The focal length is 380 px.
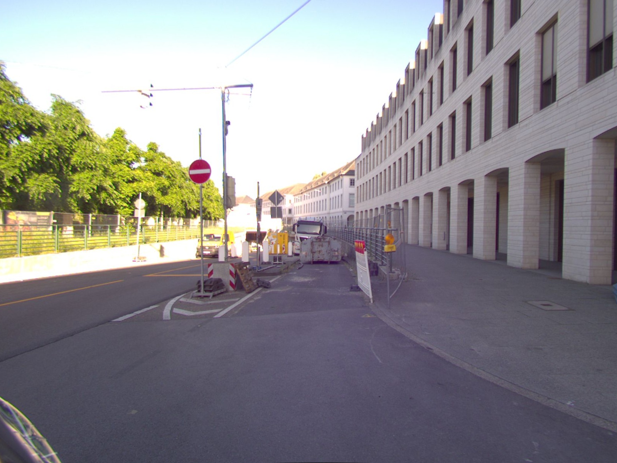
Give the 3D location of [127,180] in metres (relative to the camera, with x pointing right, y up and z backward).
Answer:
(-16.56, 4.53, -35.90)

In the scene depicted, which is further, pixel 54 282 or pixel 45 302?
pixel 54 282

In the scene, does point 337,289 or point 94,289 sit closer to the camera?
point 337,289

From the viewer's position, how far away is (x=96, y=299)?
957 centimetres

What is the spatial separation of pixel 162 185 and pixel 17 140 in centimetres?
1863

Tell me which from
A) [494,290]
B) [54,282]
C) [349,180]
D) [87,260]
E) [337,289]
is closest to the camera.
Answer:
[494,290]

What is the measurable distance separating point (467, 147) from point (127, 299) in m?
17.2

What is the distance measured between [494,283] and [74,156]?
30.2 metres

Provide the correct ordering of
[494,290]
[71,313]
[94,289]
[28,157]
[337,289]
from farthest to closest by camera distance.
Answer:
[28,157] > [94,289] > [337,289] > [494,290] > [71,313]

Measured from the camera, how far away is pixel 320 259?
71.8 ft

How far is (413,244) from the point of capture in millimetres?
30990

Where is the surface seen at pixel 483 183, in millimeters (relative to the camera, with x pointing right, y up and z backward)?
(7799, 2054, -16820)

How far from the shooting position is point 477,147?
17425 millimetres

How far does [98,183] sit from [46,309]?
76.9ft

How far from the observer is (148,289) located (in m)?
11.8

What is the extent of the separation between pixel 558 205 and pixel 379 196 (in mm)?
30222

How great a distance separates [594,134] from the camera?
373 inches

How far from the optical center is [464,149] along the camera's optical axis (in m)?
19.6

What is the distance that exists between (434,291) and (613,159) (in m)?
5.59

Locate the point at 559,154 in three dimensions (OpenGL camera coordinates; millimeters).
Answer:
(8210, 2431, -12249)

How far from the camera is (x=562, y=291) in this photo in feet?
29.4

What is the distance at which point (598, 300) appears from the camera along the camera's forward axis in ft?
25.5

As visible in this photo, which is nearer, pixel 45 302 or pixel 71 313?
pixel 71 313
